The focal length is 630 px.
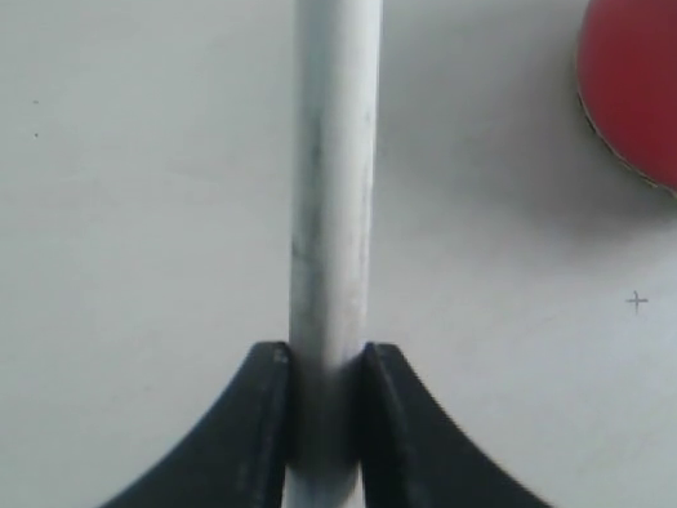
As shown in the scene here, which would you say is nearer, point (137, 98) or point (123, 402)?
point (123, 402)

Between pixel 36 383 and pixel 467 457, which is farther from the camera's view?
pixel 36 383

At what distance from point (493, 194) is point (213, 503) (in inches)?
9.53

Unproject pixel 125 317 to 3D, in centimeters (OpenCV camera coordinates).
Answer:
(-8.5, 2.5, 25.3)

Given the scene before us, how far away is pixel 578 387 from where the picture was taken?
26.8 centimetres

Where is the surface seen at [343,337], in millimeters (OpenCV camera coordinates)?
(1, 14, 111)

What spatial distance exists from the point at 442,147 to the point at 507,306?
0.078 meters

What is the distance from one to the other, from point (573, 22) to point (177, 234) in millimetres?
225

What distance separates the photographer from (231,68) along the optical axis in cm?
29.2

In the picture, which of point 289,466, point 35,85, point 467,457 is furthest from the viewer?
point 35,85

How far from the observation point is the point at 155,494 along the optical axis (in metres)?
0.071

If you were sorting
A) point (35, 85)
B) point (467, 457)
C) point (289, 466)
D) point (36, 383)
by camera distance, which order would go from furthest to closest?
point (35, 85) > point (36, 383) > point (289, 466) > point (467, 457)

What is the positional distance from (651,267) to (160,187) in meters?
0.219

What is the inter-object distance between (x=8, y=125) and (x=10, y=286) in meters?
0.072

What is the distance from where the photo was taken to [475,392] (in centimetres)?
26.2

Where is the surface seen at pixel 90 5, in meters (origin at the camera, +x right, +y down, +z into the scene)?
(-0.117, -0.117, 0.293)

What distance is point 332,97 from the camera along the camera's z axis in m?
0.102

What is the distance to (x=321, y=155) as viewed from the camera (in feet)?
0.342

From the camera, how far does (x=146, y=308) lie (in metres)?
0.255

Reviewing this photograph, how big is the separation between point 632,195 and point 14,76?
0.936ft

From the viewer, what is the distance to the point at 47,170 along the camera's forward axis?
0.877 feet

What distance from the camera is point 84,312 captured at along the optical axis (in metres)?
0.252

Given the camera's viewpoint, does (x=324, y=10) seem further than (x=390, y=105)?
No
